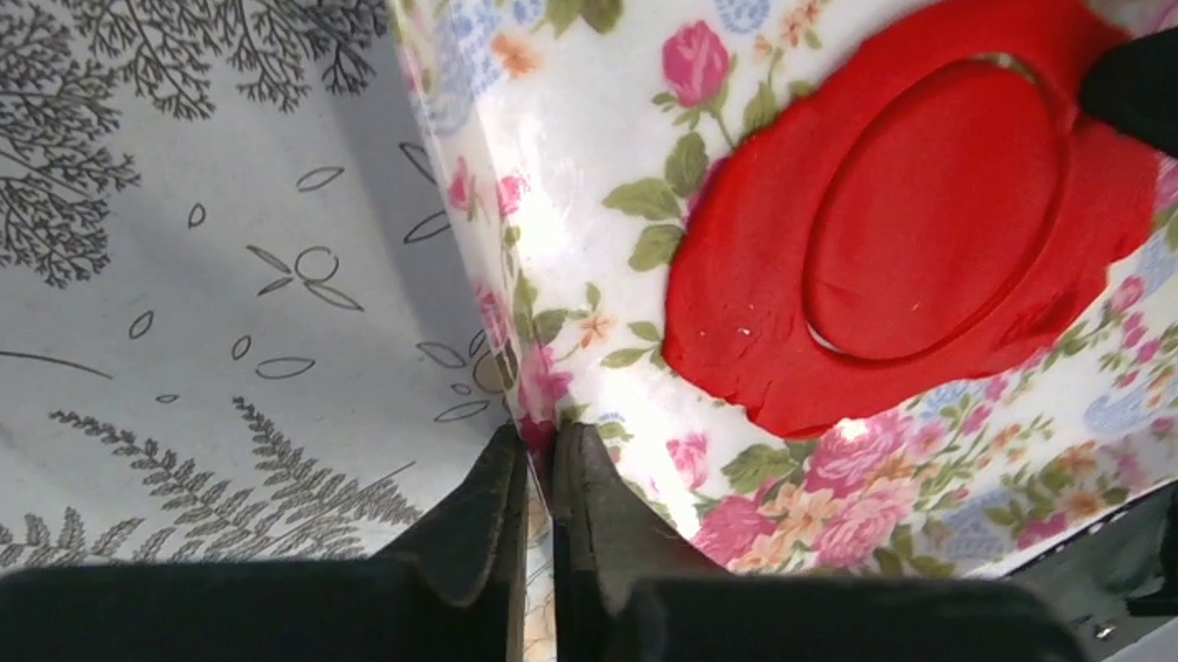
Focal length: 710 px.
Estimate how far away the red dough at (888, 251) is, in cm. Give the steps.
Actual span ≈ 9.5 cm
Endpoints: (715, 395), (1076, 95)
Apparent span = √((1076 − 715)² + (395 − 95)²) = 469 px
Depth = focal length × actual span ÷ apparent span = 710 × 9.5 ÷ 469 = 14.4 cm
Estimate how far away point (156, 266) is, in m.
0.11
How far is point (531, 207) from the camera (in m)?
0.12
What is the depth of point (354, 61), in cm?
10.4
